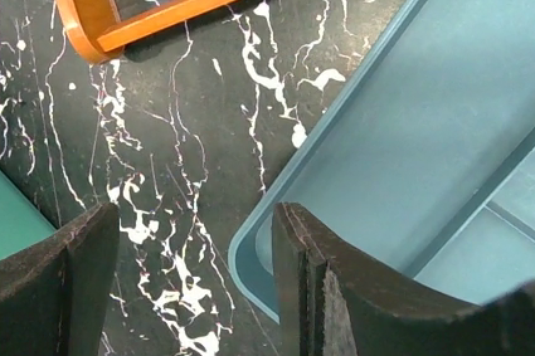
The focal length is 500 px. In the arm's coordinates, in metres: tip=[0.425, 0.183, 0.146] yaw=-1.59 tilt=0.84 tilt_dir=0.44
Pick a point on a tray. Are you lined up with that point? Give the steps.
Tray: pixel (462, 162)
Spot straight below the gripper: (289, 163)
Gap right in the picture ≈ 0.076 m
Gap up in the picture ≈ 0.001 m
Picture right, in the arm's axes = (cos(yaw), sin(yaw)) = (cos(-1.59), sin(-1.59)) = (-0.019, -1.000)
Picture up, in the arm's axes = (-sin(yaw), cos(yaw)) = (1.000, -0.019)
Move = gap right × picture right + gap up × picture up = 0.076 × (-0.019, -1.000) + 0.001 × (1.000, -0.019) = (0.000, -0.076) m
Goal = tip + move = (0.425, 0.183) + (0.000, -0.076) = (0.425, 0.107) m
Length of the move = √(0.000² + (-0.076)²) = 0.076 m
Lined up (within 0.02 m)? 0.076 ≥ 0.02, so no
